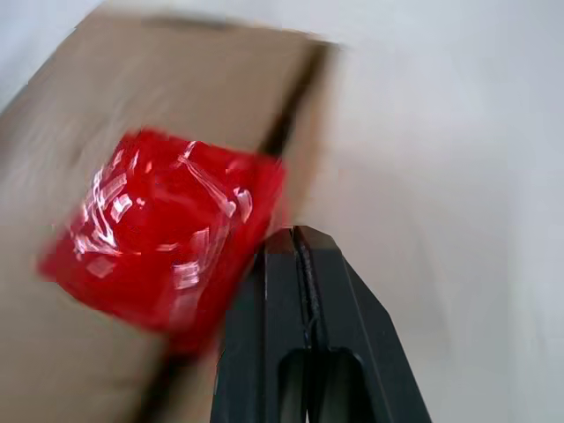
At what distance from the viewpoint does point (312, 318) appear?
0.206ft

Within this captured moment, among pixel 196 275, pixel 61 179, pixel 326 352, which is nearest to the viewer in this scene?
pixel 326 352

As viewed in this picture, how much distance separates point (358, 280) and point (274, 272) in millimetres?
17

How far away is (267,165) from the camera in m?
0.096

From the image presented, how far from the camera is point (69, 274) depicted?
0.086m

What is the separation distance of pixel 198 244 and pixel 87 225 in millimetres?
32

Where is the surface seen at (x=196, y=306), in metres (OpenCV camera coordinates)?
(-0.019, 0.022, 0.082)

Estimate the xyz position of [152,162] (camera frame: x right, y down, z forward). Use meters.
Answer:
(-0.034, -0.013, 0.095)

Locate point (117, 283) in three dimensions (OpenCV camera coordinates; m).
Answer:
(-0.038, 0.017, 0.083)

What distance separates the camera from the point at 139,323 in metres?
0.081

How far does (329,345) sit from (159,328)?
0.141 feet

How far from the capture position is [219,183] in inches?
3.59

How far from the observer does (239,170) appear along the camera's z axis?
9.4 cm

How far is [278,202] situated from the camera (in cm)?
9.7

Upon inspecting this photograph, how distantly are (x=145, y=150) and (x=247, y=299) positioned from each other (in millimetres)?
53

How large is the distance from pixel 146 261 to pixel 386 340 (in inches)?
2.22

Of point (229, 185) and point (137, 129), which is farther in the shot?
point (137, 129)

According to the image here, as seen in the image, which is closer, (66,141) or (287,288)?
(287,288)

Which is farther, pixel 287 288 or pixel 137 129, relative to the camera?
pixel 137 129

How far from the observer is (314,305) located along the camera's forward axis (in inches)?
2.53

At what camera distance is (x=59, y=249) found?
0.292 ft

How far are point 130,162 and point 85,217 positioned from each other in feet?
0.062

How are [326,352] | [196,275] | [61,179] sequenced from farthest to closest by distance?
[61,179] → [196,275] → [326,352]
